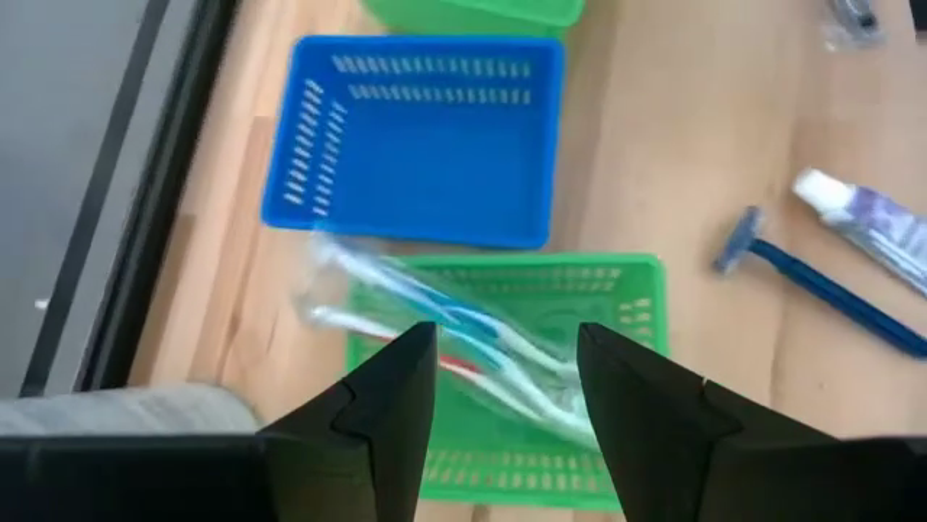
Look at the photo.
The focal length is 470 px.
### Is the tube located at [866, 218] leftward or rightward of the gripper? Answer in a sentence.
To bring the tool in line with the tube located at [866, 218], nudge it right.

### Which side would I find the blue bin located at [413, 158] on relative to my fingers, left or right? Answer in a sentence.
To line up with the blue bin located at [413, 158], the gripper must shift left.

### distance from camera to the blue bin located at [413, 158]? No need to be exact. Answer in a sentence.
The camera is separated from the blue bin located at [413, 158] by 30 centimetres.

